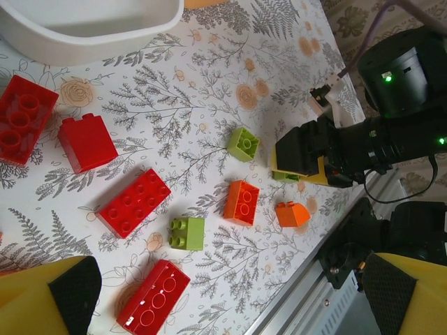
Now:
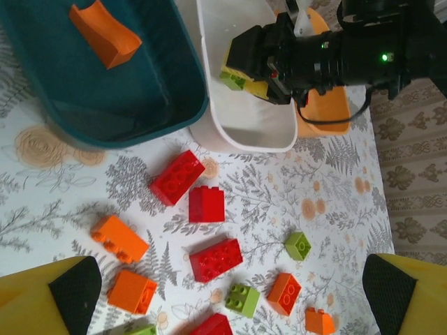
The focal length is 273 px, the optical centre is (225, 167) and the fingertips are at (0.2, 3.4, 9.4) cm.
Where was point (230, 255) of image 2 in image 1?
[149, 191]
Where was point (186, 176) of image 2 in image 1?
[28, 116]
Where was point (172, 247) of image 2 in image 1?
[63, 214]
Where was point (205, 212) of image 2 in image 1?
[81, 154]
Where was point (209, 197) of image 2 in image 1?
[79, 132]
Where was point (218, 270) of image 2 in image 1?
[138, 216]
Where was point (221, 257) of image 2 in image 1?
[136, 200]
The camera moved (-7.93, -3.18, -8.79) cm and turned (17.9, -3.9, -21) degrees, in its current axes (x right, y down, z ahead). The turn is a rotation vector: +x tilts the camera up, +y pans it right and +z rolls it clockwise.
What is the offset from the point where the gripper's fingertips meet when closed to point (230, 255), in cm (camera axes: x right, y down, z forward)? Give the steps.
Match in image 1: (149, 191)
Lens distortion: small
With the camera's turn undone = (149, 191) rotated by (-17.9, 3.9, 21) degrees = (145, 251)
Shift in x = 145 - 230 = -85 px
Pixels from centre = 145 - 225 = -80 px
Depth = (focal length * move right - pixels from centre * move ahead) / shift = (273 * (-7.93) - (-80) * (-8.79)) / (-85) = (-2164.89 - 703.2) / (-85) = -2868.09 / (-85) = 33.7 cm
Right of the camera = (x - centre x) * depth / focal length = (230 - 225) * 33.7 / 273 = 0.6 cm
Down from the camera = (y - centre y) * depth / focal length = (255 - 167) * 33.7 / 273 = 10.9 cm
From the fingertips = (right, down, depth) - fingertips = (0.6, 10.9, 33.7) - (0.2, 3.4, 9.4) = (0.4, 7.5, 24.3) cm
Between the fingers? no
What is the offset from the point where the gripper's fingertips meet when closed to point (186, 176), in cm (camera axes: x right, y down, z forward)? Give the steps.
Match in image 1: (28, 116)
Lens distortion: small
With the camera's turn undone = (28, 116) rotated by (-17.9, 3.9, 21) degrees = (76, 142)
Shift in x = 76 - 186 = -110 px
Pixels from centre = 76 - 225 = -149 px
Depth = (focal length * move right - pixels from centre * move ahead) / shift = (273 * (-7.93) - (-149) * (-8.79)) / (-110) = (-2164.89 - 1309.71) / (-110) = -3474.6 / (-110) = 31.6 cm
Right of the camera = (x - centre x) * depth / focal length = (186 - 225) * 31.6 / 273 = -4.5 cm
Down from the camera = (y - centre y) * depth / focal length = (176 - 167) * 31.6 / 273 = 1.0 cm
From the fingertips = (right, down, depth) - fingertips = (-4.5, 1.0, 31.6) - (0.2, 3.4, 9.4) = (-4.7, -2.4, 22.2) cm
Between the fingers? no
